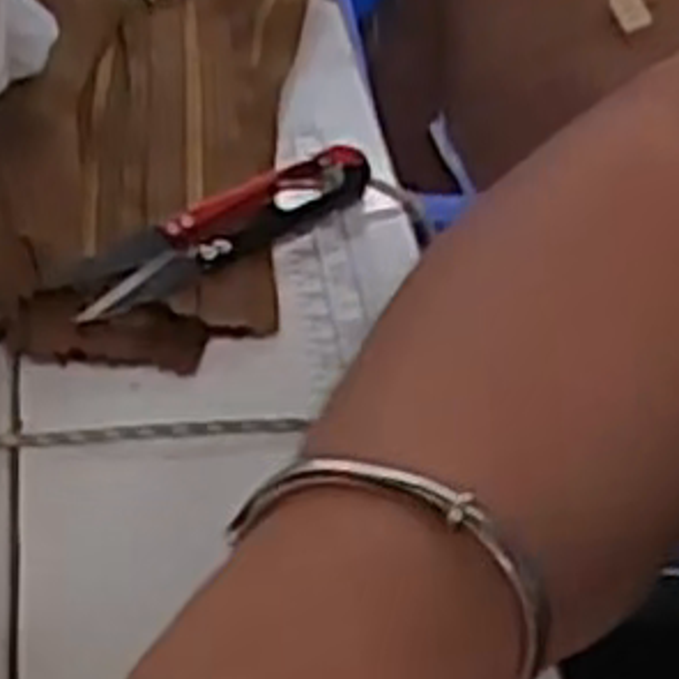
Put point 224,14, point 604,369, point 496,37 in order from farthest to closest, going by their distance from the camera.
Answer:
point 496,37
point 224,14
point 604,369

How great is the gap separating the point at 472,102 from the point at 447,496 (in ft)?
1.75

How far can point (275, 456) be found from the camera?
365 millimetres

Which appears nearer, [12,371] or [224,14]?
[12,371]

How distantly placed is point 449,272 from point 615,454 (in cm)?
5.3

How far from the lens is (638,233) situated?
1.059 feet

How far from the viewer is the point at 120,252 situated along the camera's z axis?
15.93 inches

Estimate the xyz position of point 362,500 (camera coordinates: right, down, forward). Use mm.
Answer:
(4, 28, 271)

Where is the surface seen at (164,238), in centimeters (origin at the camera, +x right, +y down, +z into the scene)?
(-4.6, -2.7, 40.7)

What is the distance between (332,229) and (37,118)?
0.09 meters

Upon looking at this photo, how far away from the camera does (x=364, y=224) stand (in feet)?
1.43

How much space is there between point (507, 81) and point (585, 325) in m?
0.48

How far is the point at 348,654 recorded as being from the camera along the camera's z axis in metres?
0.25

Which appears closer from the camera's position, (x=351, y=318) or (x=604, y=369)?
(x=604, y=369)

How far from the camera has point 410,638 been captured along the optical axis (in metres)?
0.25

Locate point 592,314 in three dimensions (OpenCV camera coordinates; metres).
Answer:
(0.050, -0.005, 0.315)

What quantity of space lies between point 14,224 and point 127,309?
0.132 ft

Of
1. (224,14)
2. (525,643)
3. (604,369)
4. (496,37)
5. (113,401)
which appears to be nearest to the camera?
(525,643)

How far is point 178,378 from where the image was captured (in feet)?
1.25

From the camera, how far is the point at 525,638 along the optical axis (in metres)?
0.28

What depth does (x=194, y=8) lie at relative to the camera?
1.682 feet

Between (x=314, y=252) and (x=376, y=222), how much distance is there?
21mm

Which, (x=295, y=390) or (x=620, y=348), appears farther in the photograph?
(x=295, y=390)
